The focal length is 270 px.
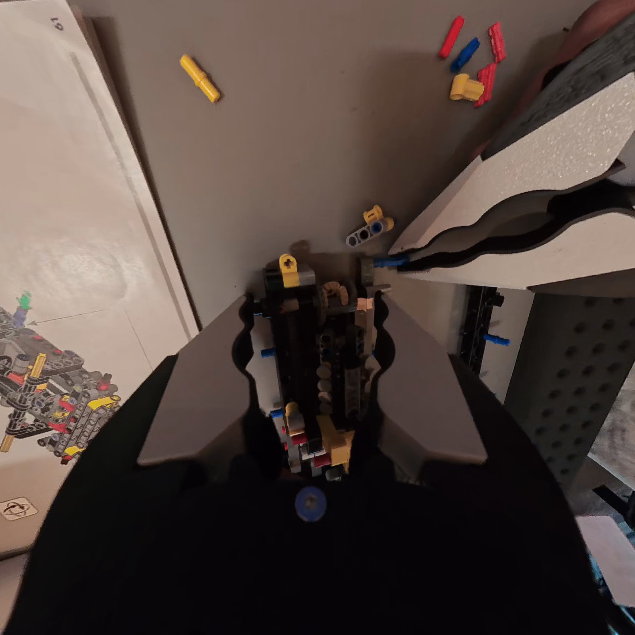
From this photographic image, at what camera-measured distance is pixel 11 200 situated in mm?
110

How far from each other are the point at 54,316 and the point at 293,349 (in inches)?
4.62

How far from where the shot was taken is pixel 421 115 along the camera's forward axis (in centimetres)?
13.9

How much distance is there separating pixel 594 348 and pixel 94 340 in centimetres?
34.9

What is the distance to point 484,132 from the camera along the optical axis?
0.151 meters

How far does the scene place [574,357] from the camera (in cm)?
21.6

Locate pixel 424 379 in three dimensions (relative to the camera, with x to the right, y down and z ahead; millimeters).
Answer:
(33, 19, 81)

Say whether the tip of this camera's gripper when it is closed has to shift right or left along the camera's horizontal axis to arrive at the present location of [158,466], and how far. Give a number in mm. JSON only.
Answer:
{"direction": "left", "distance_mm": 35}

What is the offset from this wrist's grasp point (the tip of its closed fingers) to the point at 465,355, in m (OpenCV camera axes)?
(0.110, 0.042, 0.045)

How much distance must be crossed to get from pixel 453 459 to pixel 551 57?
214mm

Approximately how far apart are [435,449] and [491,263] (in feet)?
0.330

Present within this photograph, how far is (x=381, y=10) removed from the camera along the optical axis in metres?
0.118

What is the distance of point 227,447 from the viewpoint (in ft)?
0.215

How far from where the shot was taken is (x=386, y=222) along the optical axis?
14.0 centimetres

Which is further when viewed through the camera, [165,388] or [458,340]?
[458,340]

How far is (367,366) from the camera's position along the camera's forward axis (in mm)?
147

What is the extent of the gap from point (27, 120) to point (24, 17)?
1.23 inches

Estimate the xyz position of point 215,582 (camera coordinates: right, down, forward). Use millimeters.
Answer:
(-16, 40, 41)

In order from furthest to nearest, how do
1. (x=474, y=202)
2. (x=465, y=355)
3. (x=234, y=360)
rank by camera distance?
1. (x=465, y=355)
2. (x=474, y=202)
3. (x=234, y=360)

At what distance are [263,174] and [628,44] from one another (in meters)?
0.128

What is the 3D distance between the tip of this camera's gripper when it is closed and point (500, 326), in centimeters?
16.1

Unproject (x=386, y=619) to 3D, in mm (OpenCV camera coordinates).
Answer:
(10, 43, 38)

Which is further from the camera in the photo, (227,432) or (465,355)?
(465,355)

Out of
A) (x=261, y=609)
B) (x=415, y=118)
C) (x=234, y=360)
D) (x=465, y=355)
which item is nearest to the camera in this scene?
(x=261, y=609)

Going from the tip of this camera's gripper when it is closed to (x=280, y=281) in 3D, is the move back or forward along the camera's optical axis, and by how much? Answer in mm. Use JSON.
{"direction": "back", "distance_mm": 23}

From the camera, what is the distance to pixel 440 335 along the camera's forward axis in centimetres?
20.2

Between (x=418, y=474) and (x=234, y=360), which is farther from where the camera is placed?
(x=234, y=360)
